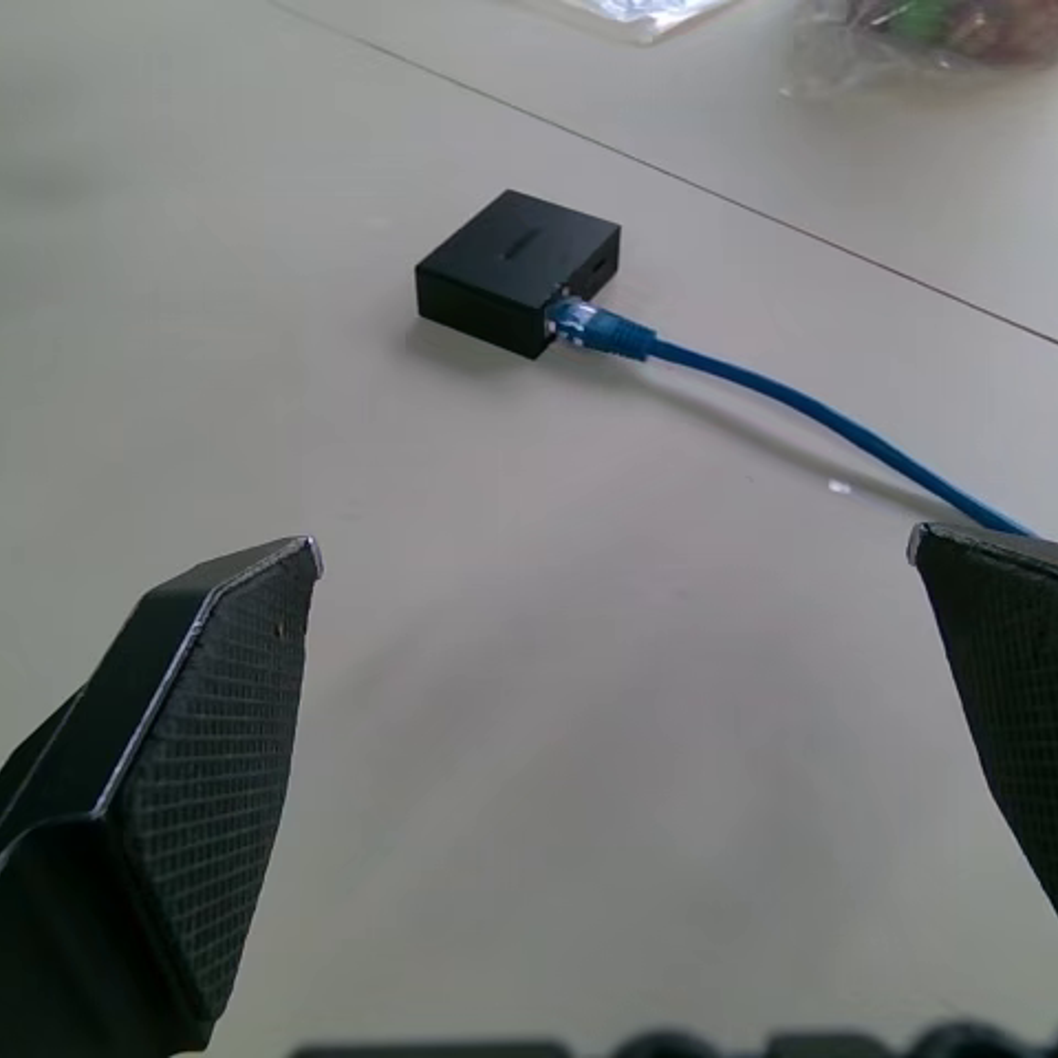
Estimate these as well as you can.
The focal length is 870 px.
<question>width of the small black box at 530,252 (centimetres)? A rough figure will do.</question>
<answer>5 cm</answer>
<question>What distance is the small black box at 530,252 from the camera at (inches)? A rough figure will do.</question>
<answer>10 in</answer>
